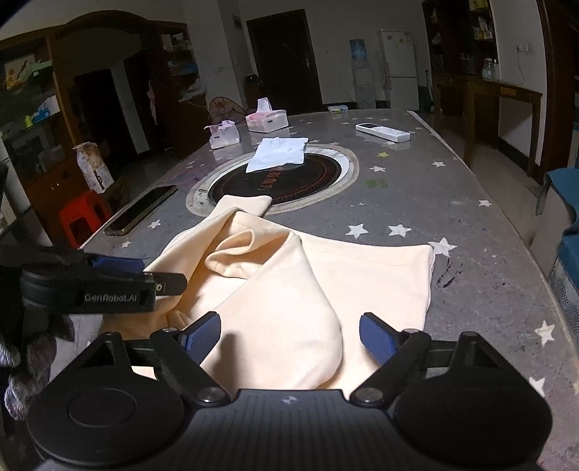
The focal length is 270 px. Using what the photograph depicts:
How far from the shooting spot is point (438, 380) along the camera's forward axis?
55 mm

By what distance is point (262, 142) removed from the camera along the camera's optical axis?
23.64 inches

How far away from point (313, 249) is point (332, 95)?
188.93 inches

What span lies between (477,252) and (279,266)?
0.198 m

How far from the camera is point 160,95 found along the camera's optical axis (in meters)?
3.005

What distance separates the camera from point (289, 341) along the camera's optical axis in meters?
0.167

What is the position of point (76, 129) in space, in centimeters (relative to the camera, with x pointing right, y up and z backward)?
(-190.6, 108.8, -164.9)

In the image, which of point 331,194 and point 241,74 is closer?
point 331,194

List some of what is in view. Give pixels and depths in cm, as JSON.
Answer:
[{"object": "red stool", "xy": [83, 214], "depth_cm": 149.9}, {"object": "sweatshirt", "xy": [325, 275], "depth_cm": 22.9}]

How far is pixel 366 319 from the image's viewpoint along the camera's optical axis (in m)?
0.123

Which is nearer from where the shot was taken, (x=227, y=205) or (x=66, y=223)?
(x=227, y=205)

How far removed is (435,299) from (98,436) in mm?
225

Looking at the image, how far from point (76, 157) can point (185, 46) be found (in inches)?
109.22

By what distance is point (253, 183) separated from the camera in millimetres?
459

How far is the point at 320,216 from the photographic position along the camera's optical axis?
0.324 metres

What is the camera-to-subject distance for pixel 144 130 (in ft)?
12.804

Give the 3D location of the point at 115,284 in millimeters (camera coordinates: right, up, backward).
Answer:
(-99, -19, -129)
